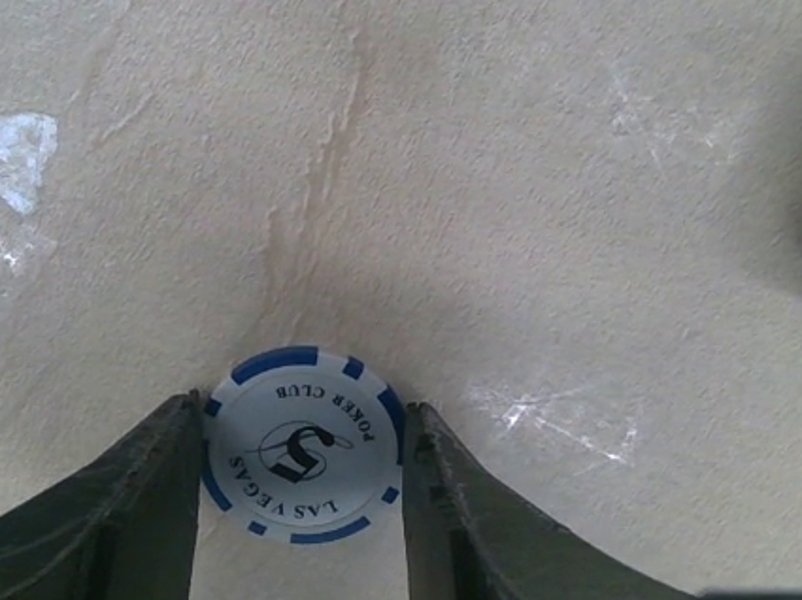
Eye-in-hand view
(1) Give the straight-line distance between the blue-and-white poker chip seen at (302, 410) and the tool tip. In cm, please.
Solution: 0.6 centimeters, roughly.
